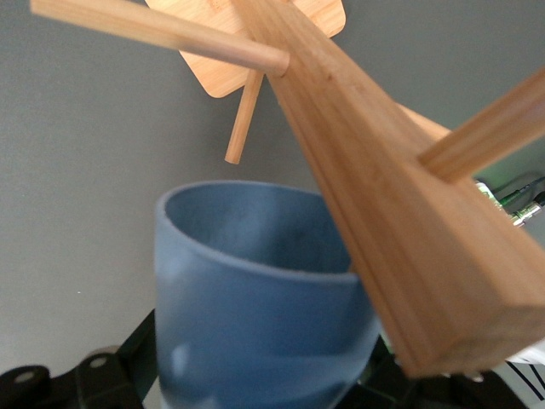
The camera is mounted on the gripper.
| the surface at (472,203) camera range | 2.6 inches |
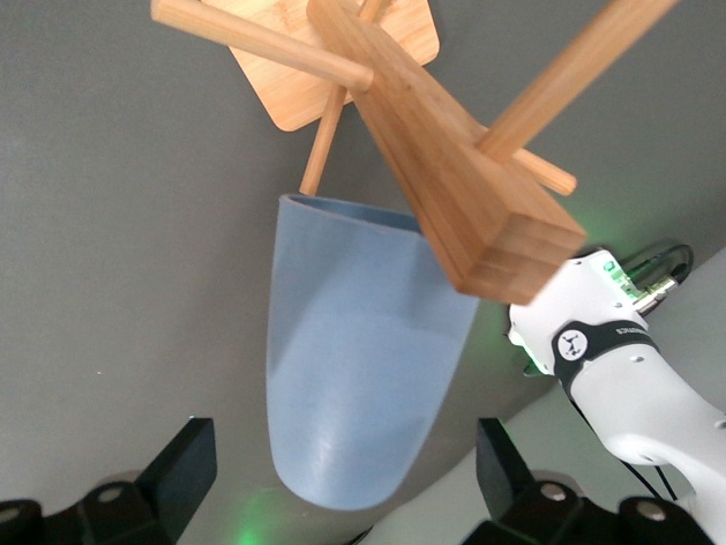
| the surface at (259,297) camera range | 21.2 inches |
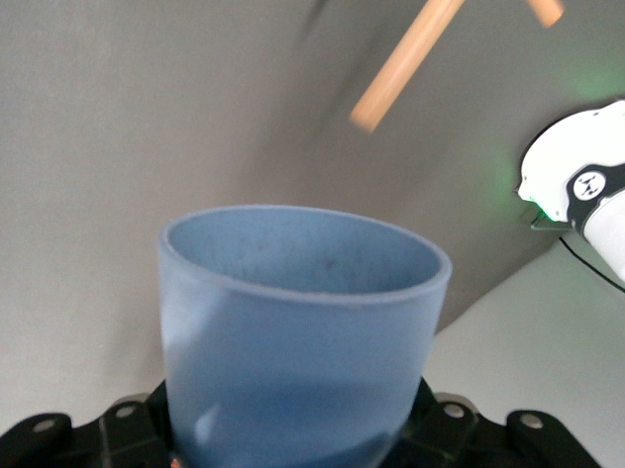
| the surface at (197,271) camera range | 3.2 inches |
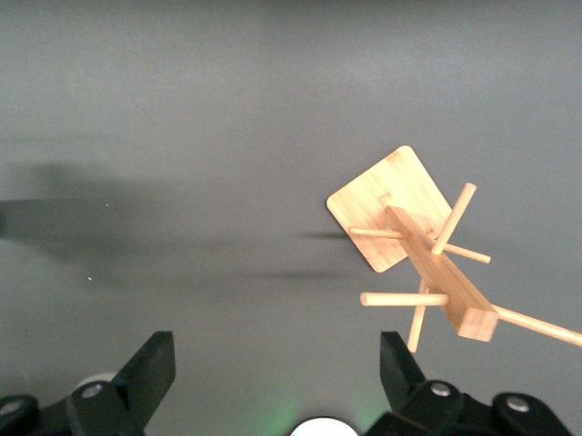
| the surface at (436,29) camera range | 20.3 inches |
